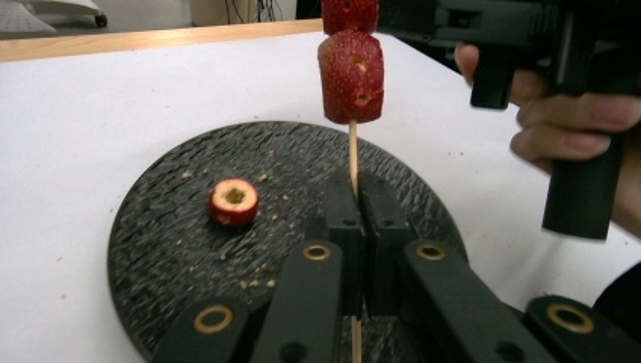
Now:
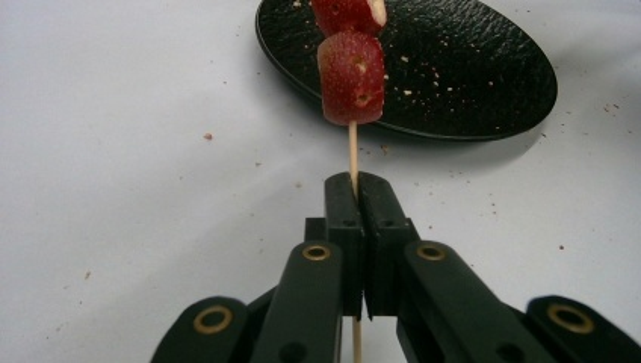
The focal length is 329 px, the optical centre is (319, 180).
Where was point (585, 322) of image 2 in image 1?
on the gripper
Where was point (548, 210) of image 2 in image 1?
out of view
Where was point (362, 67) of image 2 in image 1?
moved
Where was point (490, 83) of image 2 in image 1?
hidden
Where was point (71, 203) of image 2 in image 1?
out of view
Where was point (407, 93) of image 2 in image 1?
hidden
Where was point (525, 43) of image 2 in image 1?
[443, 222]
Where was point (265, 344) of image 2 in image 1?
on the gripper
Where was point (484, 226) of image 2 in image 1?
out of view
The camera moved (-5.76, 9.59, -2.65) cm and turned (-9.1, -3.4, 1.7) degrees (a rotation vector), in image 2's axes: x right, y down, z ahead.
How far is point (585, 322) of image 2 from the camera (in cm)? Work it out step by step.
Match in image 1: it moves with the camera, so can't triangulate
Depth by eye: about 5.5 cm
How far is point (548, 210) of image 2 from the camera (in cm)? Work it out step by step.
Match in image 1: out of view, so can't triangulate
Depth by eye: about 17.5 cm
